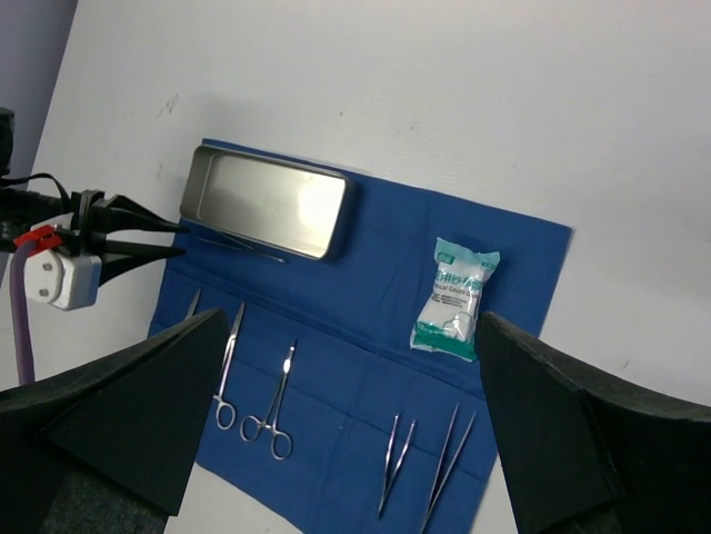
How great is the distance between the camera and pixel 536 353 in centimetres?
10.2

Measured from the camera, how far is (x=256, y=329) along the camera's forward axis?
0.478m

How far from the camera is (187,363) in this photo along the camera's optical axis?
0.117 metres

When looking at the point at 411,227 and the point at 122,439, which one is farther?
the point at 411,227

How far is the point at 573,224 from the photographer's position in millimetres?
365

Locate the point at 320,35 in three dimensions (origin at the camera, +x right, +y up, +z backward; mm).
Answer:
(-48, 252, -476)

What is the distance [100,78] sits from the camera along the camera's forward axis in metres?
0.613

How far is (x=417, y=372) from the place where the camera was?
15.95 inches

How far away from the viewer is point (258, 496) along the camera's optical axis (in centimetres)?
46.1

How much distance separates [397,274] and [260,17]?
349 millimetres

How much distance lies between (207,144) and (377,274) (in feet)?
0.896

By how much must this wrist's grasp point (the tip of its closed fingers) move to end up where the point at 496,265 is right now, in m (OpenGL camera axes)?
(0.116, 0.018, -0.216)

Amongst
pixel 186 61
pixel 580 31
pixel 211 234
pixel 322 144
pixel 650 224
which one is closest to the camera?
pixel 650 224

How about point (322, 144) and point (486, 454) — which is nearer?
point (486, 454)

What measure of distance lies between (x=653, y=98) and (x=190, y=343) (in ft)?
1.295

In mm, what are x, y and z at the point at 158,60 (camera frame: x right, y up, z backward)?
(-272, 270, -571)

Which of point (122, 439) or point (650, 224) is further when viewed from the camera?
point (650, 224)

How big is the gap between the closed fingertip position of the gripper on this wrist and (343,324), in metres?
0.292

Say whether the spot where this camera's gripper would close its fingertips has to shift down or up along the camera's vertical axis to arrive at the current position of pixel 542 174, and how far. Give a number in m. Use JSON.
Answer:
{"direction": "up", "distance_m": 0.097}

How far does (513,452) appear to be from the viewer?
0.110 meters

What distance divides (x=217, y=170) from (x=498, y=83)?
32.5cm

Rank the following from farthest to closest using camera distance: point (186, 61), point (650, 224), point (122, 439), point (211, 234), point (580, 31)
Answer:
point (186, 61) → point (211, 234) → point (580, 31) → point (650, 224) → point (122, 439)

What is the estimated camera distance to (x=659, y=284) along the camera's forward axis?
1.108 feet

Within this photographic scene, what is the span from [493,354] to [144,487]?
95mm

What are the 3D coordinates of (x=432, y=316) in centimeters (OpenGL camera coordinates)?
(6.0, -4.5, -37.9)

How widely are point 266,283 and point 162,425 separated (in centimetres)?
37.8

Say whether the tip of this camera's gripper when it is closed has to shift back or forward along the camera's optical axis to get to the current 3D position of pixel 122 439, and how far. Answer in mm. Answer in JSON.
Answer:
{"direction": "back", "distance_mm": 62}
